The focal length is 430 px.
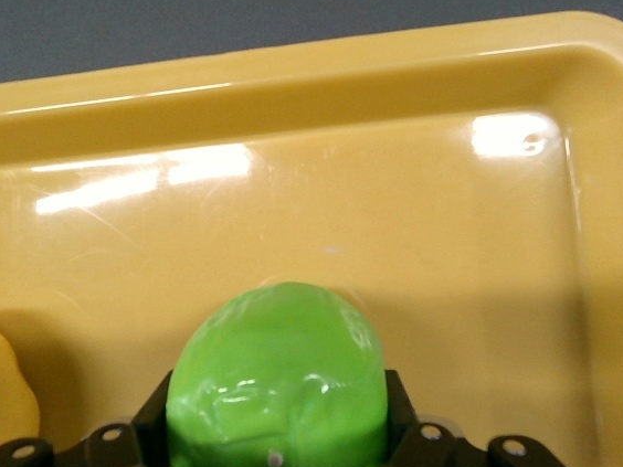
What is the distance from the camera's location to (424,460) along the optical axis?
0.329 ft

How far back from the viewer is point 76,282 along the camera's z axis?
182mm

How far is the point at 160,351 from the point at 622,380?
185 mm

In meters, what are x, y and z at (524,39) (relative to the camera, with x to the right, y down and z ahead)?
(0.075, -0.068, 0.152)

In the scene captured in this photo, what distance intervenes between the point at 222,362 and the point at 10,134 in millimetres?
130

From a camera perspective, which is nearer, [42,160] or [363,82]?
[363,82]

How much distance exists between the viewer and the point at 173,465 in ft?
0.40

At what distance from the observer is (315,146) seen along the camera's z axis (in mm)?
182

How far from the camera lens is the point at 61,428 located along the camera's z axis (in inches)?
7.08

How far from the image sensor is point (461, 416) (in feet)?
0.58

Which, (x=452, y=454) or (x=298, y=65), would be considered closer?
(x=452, y=454)

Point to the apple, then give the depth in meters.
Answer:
[277, 391], 0.119 meters

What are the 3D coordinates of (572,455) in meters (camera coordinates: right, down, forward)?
(0.107, 0.091, 0.174)

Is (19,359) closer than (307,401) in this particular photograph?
No

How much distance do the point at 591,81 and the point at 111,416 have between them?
0.769 ft

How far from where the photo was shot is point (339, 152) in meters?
0.18

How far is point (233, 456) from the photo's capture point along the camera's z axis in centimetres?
11.5

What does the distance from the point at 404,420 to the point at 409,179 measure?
0.321 ft
